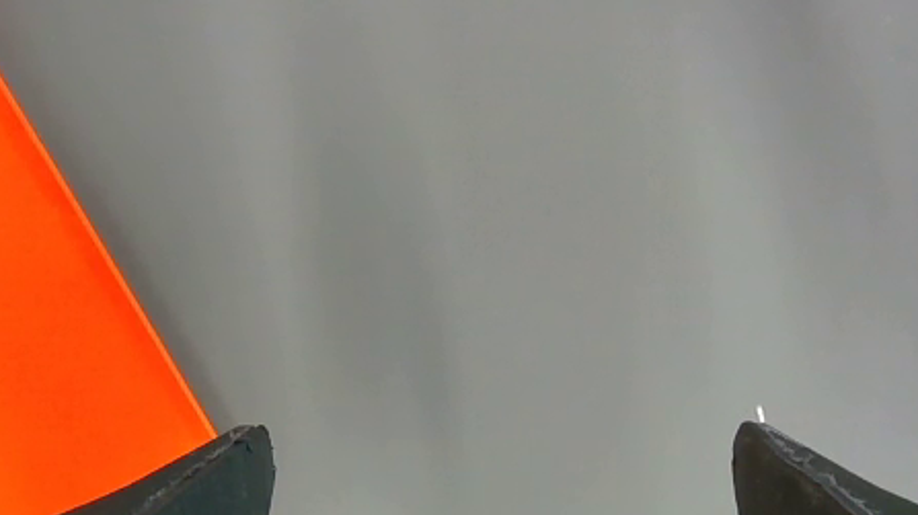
- finger-to-orange lid at column 3, row 382 gap (millimeters): 188
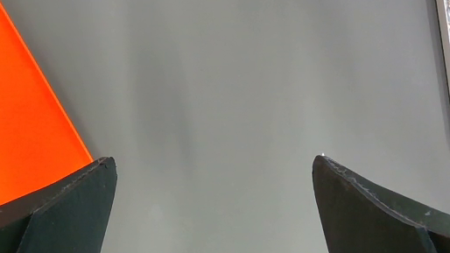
- finger-to-orange lid at column 3, row 140 gap (millimeters): 193
